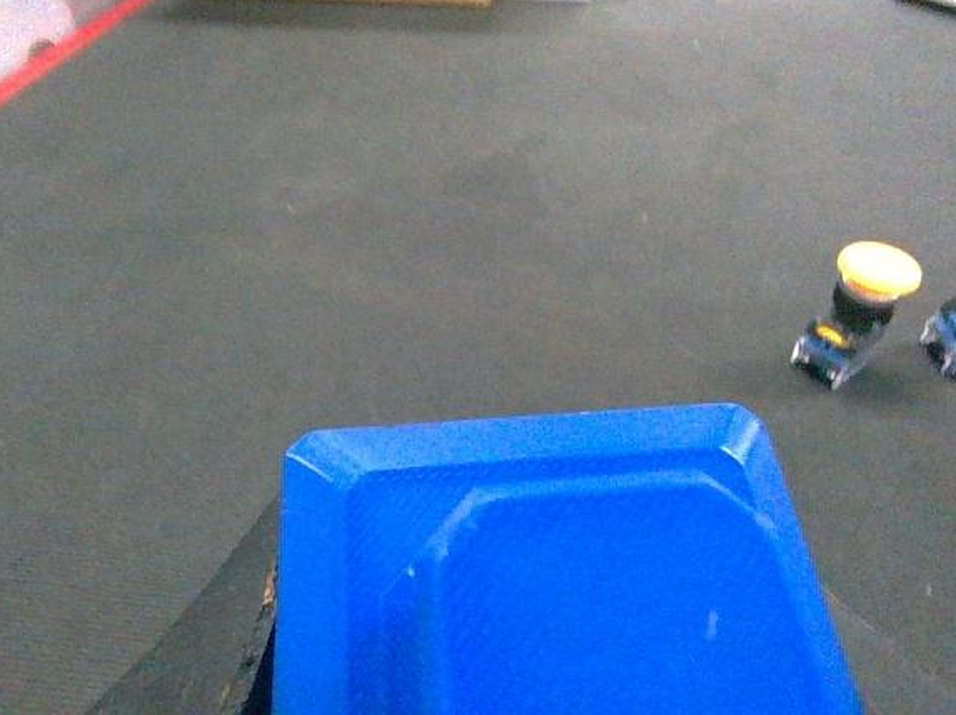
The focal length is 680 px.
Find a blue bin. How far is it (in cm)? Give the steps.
Location: (591, 564)
Edges: (281, 560), (810, 560)
Size in pixels = 810 - 281 = 529 px
Real size ≈ 5.0 cm
Distance from the camera = focal length · real size / size in pixels = 680 · 5.0 / 529 = 6.4 cm
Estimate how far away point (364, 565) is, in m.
0.063
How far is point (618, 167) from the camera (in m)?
0.610
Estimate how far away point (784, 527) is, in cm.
6.4
